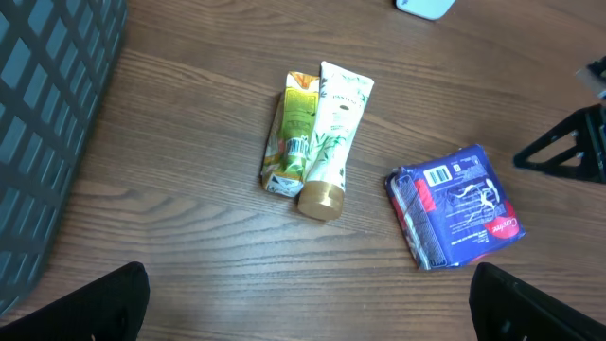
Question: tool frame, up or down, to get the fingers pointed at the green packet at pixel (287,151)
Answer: Down

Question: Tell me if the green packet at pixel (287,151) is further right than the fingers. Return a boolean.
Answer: False

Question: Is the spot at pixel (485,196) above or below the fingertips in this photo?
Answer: Above

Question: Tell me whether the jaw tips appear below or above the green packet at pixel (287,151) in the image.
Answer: Below

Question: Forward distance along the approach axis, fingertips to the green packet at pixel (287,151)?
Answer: 21.7cm

